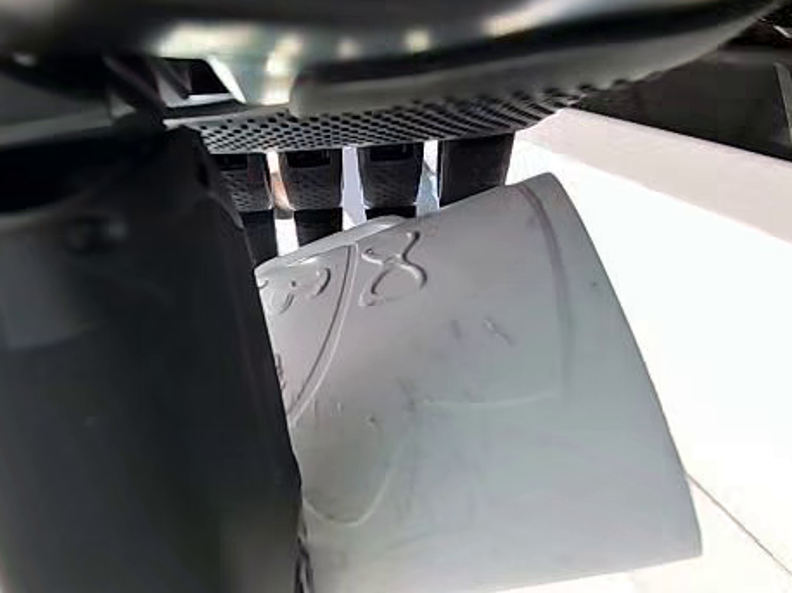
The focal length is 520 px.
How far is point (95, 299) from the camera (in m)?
0.045
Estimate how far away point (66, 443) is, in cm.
4.7
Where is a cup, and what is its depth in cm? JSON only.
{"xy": [486, 398], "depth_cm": 8.6}
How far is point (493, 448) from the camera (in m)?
0.082
